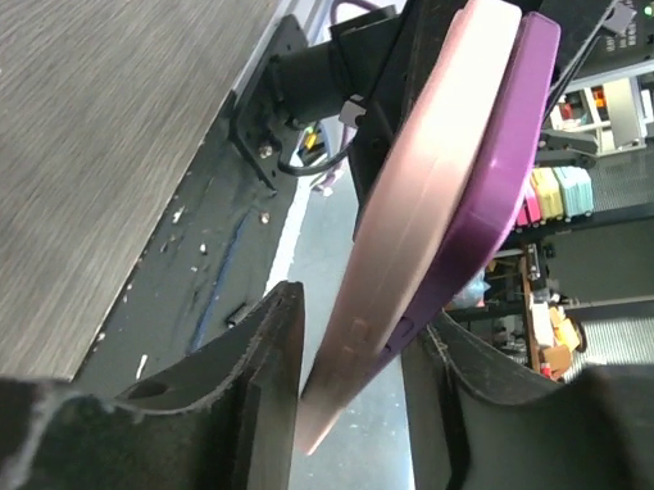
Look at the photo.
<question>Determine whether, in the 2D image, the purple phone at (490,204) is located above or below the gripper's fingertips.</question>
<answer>Above.</answer>
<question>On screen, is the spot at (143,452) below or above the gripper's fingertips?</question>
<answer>Below.</answer>
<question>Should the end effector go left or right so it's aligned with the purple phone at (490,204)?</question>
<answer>Right.</answer>
